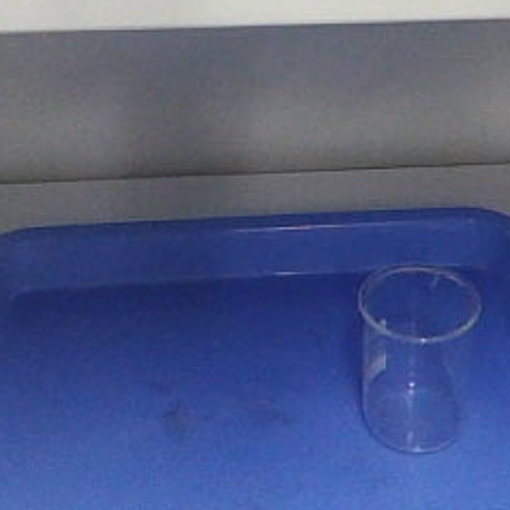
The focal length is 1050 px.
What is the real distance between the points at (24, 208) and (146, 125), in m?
0.100
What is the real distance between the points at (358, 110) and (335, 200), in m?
0.072
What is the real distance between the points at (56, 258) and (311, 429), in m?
0.195
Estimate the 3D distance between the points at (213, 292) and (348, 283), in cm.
8.1
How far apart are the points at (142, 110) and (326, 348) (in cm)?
24.5
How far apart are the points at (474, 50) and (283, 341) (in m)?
0.260
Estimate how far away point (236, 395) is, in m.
0.548
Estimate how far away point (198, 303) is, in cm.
61.2
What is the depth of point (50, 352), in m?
0.578
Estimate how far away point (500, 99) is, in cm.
75.8
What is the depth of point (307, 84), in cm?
74.4
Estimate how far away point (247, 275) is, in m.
0.634
